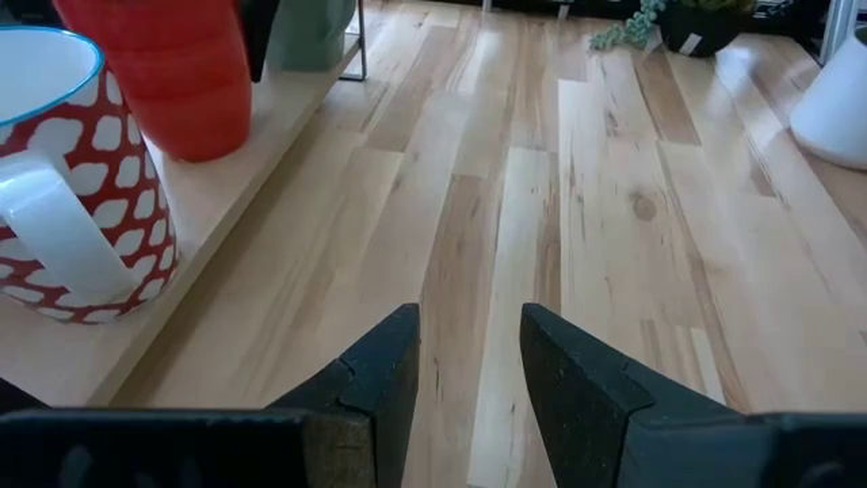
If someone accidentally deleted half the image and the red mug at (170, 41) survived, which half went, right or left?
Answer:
Right
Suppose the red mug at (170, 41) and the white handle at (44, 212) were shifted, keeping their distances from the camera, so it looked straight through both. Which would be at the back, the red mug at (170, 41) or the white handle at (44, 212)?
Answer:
The red mug
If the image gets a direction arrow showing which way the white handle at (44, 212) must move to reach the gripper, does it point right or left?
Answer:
Right
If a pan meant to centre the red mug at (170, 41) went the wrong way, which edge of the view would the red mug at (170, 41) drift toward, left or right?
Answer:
Left
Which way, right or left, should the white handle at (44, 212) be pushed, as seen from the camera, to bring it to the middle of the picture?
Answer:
Right
